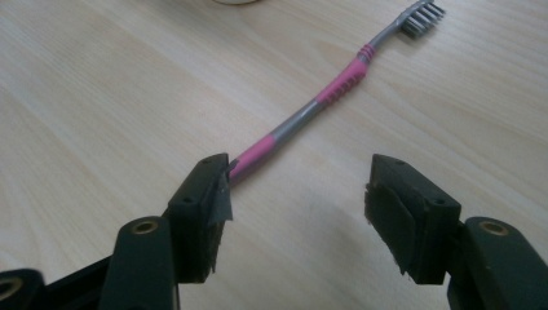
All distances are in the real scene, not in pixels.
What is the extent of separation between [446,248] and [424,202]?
0.043ft

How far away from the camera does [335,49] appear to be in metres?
0.18

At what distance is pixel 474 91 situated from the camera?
0.524ft

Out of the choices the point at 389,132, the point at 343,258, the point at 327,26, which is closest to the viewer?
the point at 343,258

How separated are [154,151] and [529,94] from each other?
0.700 feet

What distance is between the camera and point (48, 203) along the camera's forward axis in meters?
0.15

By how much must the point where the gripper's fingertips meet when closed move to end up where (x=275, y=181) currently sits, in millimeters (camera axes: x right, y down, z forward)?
(-7, 5, 35)

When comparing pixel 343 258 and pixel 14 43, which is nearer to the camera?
pixel 343 258

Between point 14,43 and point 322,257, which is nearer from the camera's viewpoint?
point 322,257

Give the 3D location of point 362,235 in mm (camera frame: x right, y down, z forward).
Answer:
(43, 39, 135)

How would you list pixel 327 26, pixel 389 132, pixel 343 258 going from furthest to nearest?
1. pixel 327 26
2. pixel 389 132
3. pixel 343 258

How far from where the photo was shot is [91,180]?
15.4 cm

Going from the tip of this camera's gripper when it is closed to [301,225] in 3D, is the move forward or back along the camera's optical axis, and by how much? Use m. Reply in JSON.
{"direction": "forward", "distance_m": 0.026}

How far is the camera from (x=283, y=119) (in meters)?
0.16

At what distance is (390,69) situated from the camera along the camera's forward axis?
169mm

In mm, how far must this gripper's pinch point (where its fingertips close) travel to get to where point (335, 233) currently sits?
44

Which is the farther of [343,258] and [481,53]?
[481,53]

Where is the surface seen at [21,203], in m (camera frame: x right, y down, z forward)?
(-0.137, 0.026, 0.151)

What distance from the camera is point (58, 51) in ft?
0.63

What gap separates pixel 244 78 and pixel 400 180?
11.9cm

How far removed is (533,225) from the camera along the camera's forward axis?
133mm

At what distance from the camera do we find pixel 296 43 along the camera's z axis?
0.591 feet

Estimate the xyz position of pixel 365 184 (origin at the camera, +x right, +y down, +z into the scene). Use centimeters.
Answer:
(4.8, 1.5, 14.5)

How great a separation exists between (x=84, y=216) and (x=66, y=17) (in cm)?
15.4

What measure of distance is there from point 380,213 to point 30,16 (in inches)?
10.76

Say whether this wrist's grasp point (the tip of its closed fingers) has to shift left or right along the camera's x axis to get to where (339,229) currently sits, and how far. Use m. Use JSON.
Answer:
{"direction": "right", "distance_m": 0.024}

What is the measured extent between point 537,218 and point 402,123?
7.6 centimetres
